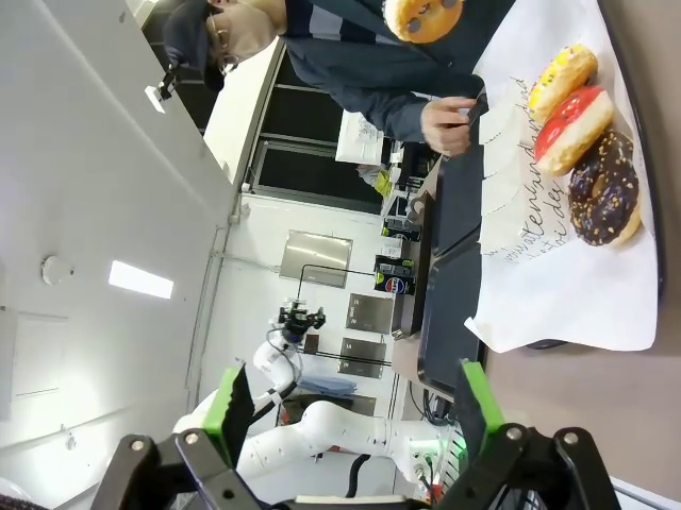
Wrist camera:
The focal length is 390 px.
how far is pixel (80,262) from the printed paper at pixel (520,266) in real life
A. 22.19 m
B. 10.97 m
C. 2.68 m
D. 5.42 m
C.
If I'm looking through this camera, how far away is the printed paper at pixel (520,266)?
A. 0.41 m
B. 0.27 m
A.
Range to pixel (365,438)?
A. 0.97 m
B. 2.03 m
A.
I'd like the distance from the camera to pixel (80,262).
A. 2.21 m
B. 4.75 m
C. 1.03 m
A.
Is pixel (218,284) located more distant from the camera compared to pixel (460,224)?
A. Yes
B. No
A.
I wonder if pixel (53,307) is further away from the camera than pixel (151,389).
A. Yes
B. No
B.
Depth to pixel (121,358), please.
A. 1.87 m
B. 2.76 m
B.
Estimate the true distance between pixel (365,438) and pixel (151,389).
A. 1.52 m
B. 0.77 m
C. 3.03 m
C.
